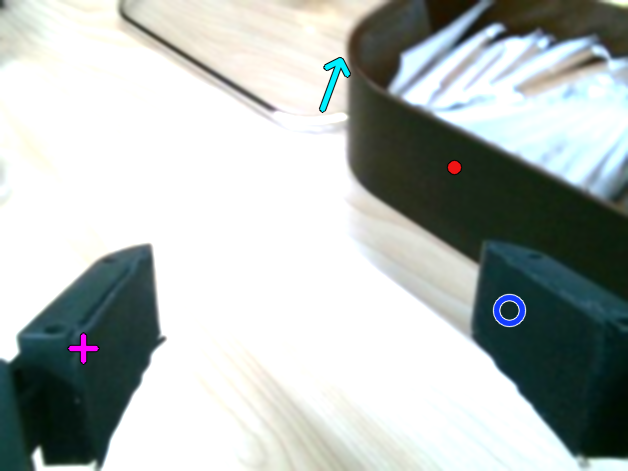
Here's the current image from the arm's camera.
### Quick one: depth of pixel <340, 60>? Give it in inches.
11.2

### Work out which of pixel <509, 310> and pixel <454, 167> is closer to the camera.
pixel <509, 310>

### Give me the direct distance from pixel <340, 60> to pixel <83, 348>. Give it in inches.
10.4

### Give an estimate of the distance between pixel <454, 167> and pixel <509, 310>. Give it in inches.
3.5

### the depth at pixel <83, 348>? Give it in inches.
2.4

